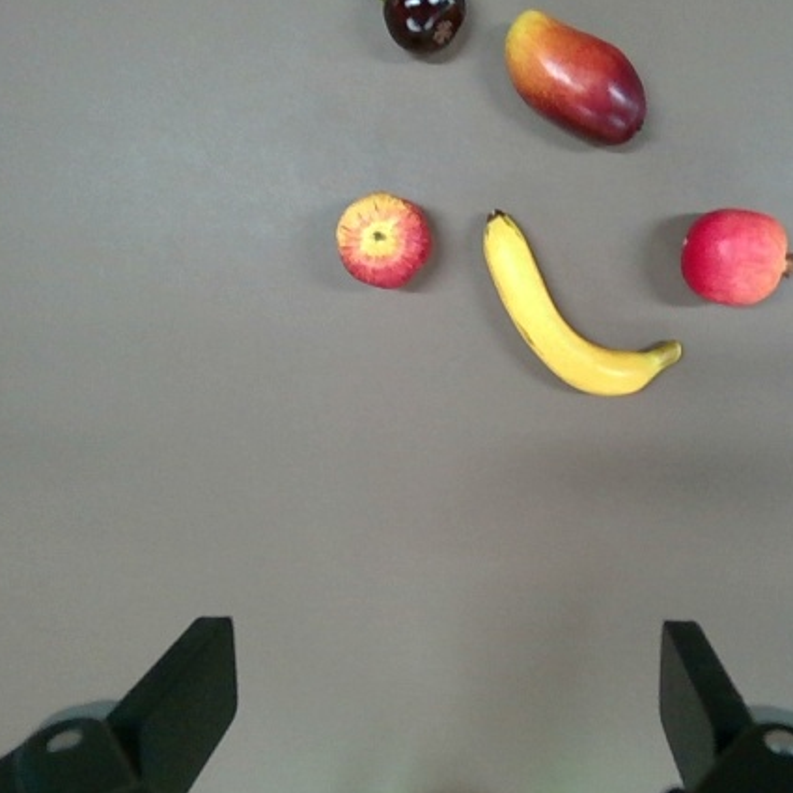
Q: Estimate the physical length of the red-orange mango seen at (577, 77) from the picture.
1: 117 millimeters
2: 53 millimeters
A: 1: 117 millimeters
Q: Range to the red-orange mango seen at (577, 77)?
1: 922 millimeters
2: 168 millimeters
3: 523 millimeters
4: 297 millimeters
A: 3: 523 millimeters
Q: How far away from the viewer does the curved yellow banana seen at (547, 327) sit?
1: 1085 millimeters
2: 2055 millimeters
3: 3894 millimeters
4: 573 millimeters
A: 4: 573 millimeters
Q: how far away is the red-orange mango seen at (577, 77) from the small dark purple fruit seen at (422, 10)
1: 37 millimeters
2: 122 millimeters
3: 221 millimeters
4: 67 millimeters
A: 2: 122 millimeters
